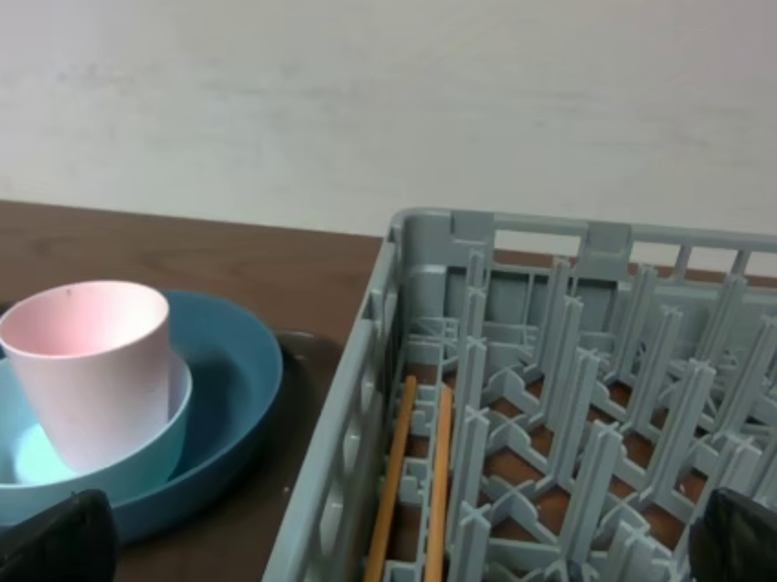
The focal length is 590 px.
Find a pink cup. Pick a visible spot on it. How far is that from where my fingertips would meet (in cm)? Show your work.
Where the fingertips would meet: pixel (394, 543), depth ≈ 9.5 cm
Pink cup: pixel (82, 336), depth ≈ 31.4 cm
Ahead = object depth - fingertip depth = 31.4 - 9.5 = 21.9 cm
Right of the fingertips ≈ -16.6 cm
Down from the fingertips ≈ -2.9 cm
Straight-line distance = sqrt(ahead^2 + right^2 + down^2) = sqrt(21.9^2 + (-16.6)^2 + (-2.9)^2) = 27.6 cm
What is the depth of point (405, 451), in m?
0.333
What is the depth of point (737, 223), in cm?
55.8
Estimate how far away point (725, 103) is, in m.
0.510
